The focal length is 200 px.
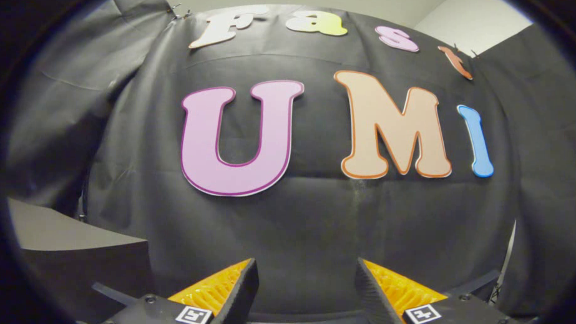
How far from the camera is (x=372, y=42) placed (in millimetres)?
531

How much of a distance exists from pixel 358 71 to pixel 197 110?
417mm

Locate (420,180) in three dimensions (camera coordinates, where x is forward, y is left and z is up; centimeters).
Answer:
(40.0, -30.6, -4.3)

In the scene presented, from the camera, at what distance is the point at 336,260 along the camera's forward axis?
1.176 feet

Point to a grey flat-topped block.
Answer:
(69,235)

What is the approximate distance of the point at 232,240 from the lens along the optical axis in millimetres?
367

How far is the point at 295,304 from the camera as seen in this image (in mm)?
333

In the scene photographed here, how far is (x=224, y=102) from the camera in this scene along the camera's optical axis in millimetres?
436

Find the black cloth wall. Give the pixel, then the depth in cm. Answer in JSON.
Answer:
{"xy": [306, 225], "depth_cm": 37.6}

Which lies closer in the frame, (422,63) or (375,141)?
(375,141)

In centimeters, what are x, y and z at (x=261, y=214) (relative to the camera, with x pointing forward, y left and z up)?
(38.0, 5.2, -11.4)

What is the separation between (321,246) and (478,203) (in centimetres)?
49.5

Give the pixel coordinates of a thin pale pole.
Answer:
(510, 247)

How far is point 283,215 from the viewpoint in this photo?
38.0 cm

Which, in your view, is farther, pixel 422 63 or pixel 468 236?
pixel 422 63

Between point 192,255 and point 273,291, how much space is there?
7.57 inches

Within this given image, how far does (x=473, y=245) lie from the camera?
356 mm

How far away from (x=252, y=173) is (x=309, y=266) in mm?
243

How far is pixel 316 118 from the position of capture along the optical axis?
0.430 m

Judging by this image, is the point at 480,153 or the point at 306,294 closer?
the point at 306,294
